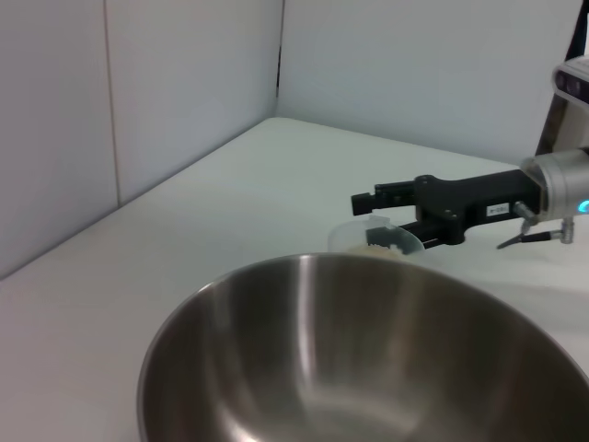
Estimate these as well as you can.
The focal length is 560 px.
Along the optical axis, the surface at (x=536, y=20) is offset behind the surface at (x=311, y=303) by 34.0 centimeters.
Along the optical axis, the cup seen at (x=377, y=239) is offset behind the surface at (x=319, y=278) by 8.3 centimeters.
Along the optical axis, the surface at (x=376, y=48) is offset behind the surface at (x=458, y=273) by 27.3 centimeters.
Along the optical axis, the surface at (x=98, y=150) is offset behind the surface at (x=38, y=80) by 8.7 centimeters.
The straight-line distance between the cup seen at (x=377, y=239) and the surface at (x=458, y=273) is 12.0 centimeters.
